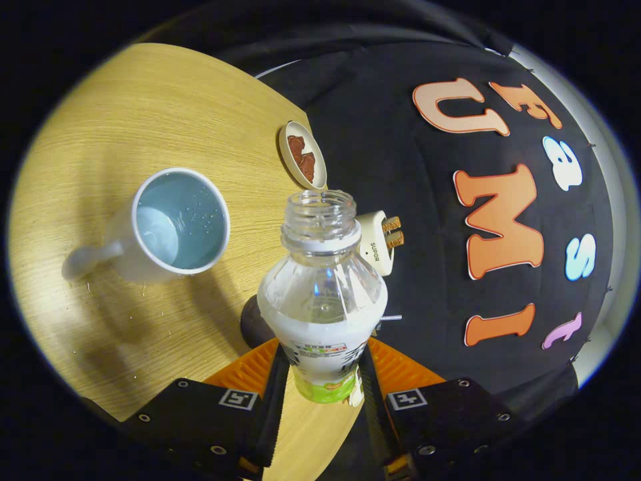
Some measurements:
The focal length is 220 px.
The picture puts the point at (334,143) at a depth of 676 mm.
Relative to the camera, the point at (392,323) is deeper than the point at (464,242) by 119 mm.
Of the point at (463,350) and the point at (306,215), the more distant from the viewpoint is the point at (463,350).
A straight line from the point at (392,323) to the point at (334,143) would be 731 mm long.
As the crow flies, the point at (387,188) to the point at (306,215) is 613 mm.
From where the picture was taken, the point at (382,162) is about 622 mm away.
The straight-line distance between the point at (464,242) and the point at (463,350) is 461 mm.
